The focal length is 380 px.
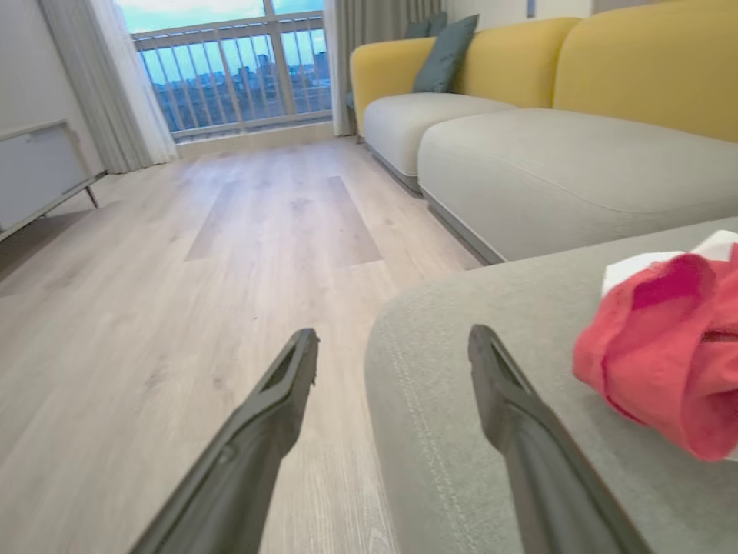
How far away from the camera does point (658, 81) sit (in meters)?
1.031

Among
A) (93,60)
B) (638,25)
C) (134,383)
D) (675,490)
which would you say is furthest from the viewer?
(93,60)

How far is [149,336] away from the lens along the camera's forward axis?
110.5 cm

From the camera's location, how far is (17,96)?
228.7 cm

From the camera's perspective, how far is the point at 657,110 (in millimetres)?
1049

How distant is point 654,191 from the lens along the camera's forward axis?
617 mm

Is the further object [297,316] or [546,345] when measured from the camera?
[297,316]

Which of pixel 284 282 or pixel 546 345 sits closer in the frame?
pixel 546 345

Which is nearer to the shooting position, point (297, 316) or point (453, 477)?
point (453, 477)

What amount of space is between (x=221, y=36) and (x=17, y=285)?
2.820 metres

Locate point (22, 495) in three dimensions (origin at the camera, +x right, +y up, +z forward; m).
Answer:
(-0.641, -0.405, 0.704)

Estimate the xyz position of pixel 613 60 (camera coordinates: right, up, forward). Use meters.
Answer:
(0.805, 0.713, 1.190)

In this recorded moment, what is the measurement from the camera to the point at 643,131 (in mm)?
923

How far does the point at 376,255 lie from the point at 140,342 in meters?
0.755

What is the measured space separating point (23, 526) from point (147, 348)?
1.534ft

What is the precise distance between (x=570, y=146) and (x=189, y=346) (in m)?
1.087

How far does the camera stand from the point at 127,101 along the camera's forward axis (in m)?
3.030

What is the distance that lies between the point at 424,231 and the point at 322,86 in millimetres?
2906

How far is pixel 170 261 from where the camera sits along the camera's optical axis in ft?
5.042

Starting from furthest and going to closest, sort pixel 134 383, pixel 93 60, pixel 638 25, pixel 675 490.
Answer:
pixel 93 60
pixel 638 25
pixel 134 383
pixel 675 490

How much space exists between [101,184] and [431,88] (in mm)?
2523

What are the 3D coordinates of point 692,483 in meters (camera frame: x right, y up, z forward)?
(0.182, -0.117, 0.200)

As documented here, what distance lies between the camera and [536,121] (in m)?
1.185
